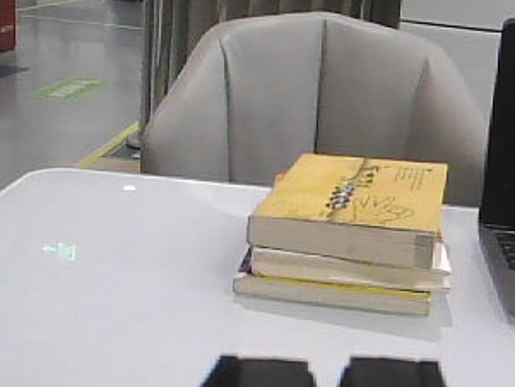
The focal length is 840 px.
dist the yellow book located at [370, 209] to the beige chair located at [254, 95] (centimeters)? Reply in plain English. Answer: approx 55.0cm
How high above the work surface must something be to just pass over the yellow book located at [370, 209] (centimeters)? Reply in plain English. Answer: It reaches 7.1cm.
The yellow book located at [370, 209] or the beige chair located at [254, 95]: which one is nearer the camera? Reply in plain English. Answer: The yellow book is in front.
